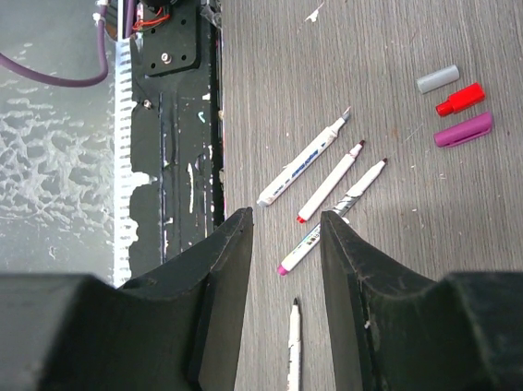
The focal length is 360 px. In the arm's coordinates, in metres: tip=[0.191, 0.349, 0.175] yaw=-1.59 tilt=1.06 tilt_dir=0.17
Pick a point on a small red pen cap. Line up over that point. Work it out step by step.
Small red pen cap: pixel (468, 96)
Spot straight below the gripper: (352, 224)
Gap right in the picture ≈ 0.093 m
Gap up in the picture ≈ 0.094 m
Picture right, in the arm's axes = (cos(yaw), sin(yaw)) = (cos(-1.59), sin(-1.59)) = (-0.019, -1.000)
Picture up, in the arm's axes = (-sin(yaw), cos(yaw)) = (1.000, -0.019)
Move = gap right × picture right + gap up × picture up = 0.093 × (-0.019, -1.000) + 0.094 × (1.000, -0.019) = (0.092, -0.095) m
New position = tip + move = (0.191, 0.349) + (0.092, -0.095) = (0.283, 0.254) m
Length of the move = √(0.092² + (-0.095)²) = 0.132 m
Already lined up (within 0.02 m)? 0.132 ≥ 0.02, so no
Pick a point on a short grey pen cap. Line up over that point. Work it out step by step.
Short grey pen cap: pixel (444, 77)
Spot straight below the gripper: (352, 224)
Gap right in the picture ≈ 0.079 m
Gap up in the picture ≈ 0.114 m
Picture right, in the arm's axes = (cos(yaw), sin(yaw)) = (cos(-1.59), sin(-1.59)) = (-0.019, -1.000)
Picture up, in the arm's axes = (-sin(yaw), cos(yaw)) = (1.000, -0.019)
Move = gap right × picture right + gap up × picture up = 0.079 × (-0.019, -1.000) + 0.114 × (1.000, -0.019) = (0.112, -0.081) m
New position = tip + move = (0.191, 0.349) + (0.112, -0.081) = (0.303, 0.268) m
Length of the move = √(0.112² + (-0.081)²) = 0.138 m
Already lined up (within 0.02 m)? 0.138 ≥ 0.02, so no
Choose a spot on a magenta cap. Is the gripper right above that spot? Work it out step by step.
Magenta cap: pixel (479, 125)
Spot straight below the gripper: (352, 224)
Gap right in the picture ≈ 0.099 m
Gap up in the picture ≈ 0.071 m
Picture right, in the arm's axes = (cos(yaw), sin(yaw)) = (cos(-1.59), sin(-1.59)) = (-0.019, -1.000)
Picture up, in the arm's axes = (-sin(yaw), cos(yaw)) = (1.000, -0.019)
Move = gap right × picture right + gap up × picture up = 0.099 × (-0.019, -1.000) + 0.071 × (1.000, -0.019) = (0.069, -0.100) m
New position = tip + move = (0.191, 0.349) + (0.069, -0.100) = (0.260, 0.249) m
Length of the move = √(0.069² + (-0.100)²) = 0.121 m
Lined up (within 0.02 m)? 0.121 ≥ 0.02, so no
